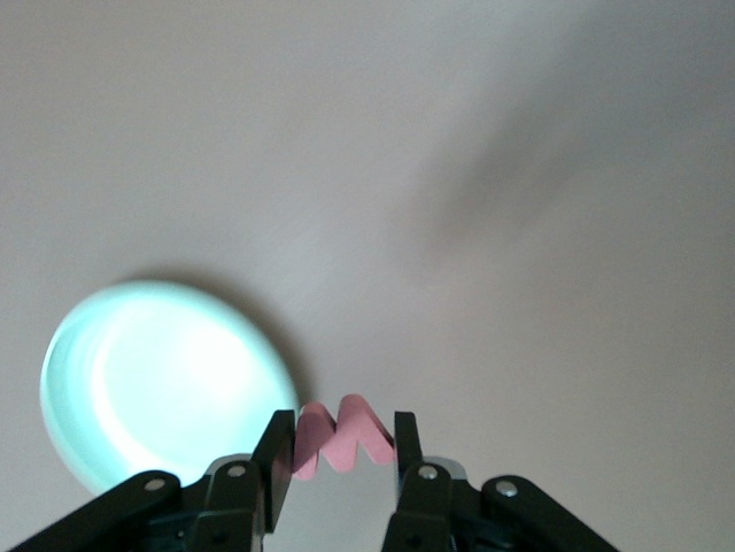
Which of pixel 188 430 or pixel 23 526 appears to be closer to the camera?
pixel 188 430

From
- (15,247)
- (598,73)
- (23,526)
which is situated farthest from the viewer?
(23,526)

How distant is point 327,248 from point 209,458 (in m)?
0.202

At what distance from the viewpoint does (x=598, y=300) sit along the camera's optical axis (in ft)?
0.977

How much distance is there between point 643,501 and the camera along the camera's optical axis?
1.103 ft

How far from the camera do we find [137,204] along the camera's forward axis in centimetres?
31.6

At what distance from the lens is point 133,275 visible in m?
0.331

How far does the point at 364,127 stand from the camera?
284 millimetres

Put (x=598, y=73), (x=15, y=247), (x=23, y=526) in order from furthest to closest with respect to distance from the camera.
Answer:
(x=23, y=526) > (x=15, y=247) > (x=598, y=73)

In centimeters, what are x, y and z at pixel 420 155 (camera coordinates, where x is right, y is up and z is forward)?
(3.2, 8.0, 28.5)

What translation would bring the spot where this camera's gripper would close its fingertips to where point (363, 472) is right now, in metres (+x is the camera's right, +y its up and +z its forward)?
(0.004, -0.091, 0.193)

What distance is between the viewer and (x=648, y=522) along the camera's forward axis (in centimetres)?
34.1

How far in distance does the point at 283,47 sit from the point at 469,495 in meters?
0.271

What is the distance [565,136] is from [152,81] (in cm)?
26.8

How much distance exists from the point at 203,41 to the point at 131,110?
69 mm

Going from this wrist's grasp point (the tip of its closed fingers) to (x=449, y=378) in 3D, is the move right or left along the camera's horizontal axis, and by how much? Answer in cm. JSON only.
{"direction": "right", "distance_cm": 6.8}

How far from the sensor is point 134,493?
10.4cm

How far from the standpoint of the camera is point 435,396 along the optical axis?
331 mm

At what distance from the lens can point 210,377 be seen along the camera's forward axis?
33.9 cm

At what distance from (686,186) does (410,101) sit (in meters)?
0.178

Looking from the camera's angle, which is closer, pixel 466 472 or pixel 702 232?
pixel 702 232

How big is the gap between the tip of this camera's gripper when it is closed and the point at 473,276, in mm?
173

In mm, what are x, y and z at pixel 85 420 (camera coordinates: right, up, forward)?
(-231, -113, 357)

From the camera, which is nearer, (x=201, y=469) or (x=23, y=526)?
(x=201, y=469)

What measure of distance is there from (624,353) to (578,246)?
0.084 meters

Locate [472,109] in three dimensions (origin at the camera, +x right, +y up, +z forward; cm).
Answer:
(6.3, 10.6, 27.4)

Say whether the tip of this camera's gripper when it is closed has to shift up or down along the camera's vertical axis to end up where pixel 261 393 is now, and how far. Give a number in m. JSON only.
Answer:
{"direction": "down", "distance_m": 0.023}
